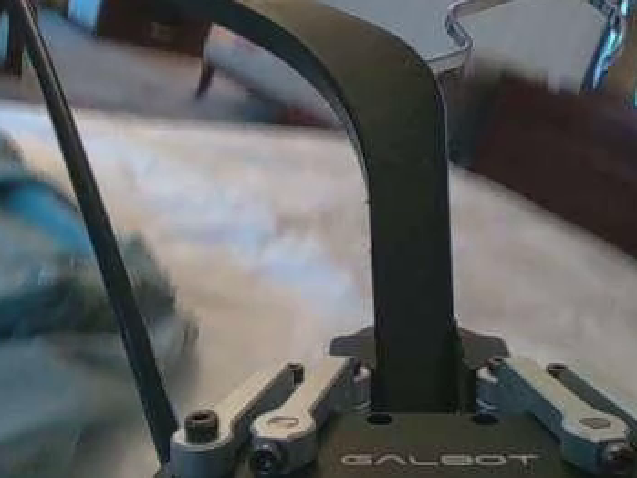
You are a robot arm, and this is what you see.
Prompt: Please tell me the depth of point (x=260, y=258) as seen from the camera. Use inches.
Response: ~40.1in

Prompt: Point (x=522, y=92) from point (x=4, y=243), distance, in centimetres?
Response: ~288.8cm

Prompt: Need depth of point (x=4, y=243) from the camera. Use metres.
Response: ~0.825m

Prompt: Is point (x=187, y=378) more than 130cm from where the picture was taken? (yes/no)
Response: no

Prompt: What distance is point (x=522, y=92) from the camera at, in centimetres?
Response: ~329.5cm

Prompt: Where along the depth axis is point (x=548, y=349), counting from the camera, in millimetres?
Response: ~1021mm

